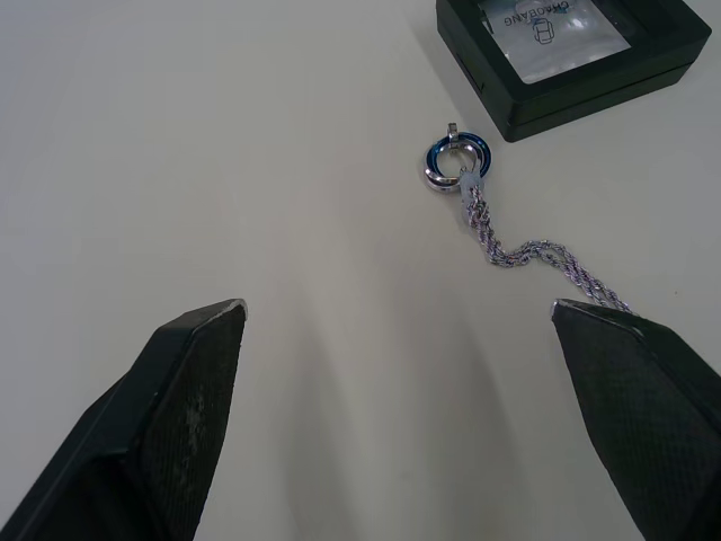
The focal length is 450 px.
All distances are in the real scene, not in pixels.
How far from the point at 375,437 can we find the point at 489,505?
36 millimetres

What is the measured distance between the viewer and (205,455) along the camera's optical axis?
0.242 feet

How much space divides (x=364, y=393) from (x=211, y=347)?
0.232 feet

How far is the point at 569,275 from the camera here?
0.456 ft

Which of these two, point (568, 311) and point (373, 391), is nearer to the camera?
point (568, 311)

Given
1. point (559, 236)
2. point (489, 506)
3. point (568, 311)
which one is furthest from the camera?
point (559, 236)

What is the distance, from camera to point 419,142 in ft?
0.574

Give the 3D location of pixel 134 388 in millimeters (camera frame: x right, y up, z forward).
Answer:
(-31, -16, 61)

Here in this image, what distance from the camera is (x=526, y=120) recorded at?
15.3 cm

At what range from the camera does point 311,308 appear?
6.02 inches

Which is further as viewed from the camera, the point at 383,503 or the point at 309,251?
the point at 309,251

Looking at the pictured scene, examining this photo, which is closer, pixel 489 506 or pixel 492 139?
pixel 489 506

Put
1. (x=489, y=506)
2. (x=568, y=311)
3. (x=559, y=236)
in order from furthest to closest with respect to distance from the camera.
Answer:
(x=559, y=236) > (x=489, y=506) > (x=568, y=311)

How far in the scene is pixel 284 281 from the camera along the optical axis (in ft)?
0.522

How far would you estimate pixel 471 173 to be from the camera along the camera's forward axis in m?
0.150

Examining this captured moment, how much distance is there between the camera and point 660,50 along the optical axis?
148 millimetres

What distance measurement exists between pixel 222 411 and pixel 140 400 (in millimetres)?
26

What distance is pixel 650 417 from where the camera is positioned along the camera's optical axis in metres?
0.067

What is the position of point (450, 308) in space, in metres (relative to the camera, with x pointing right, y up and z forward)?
(0.029, -0.013, 0.145)

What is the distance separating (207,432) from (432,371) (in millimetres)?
79

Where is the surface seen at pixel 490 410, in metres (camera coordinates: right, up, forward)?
(0.038, -0.041, 0.129)

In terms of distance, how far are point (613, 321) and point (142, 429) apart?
77mm
